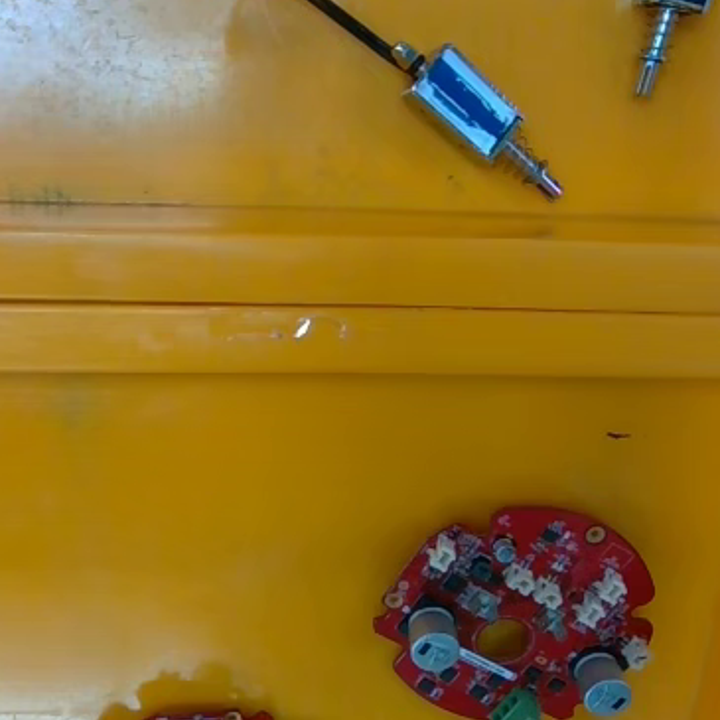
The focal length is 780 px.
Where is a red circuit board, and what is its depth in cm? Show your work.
Position in the image: (464, 573)
Opposite edges: (381, 613), (634, 613)
Span in pixels = 634 - 381 = 253 px
Physical span: about 8.6 cm
Distance from the camera = focal length * physical span / span in pixels = 780 * 8.6 / 253 = 26.5 cm
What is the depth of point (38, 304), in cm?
17.0
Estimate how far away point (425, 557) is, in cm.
25.5
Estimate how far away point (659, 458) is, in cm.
26.0
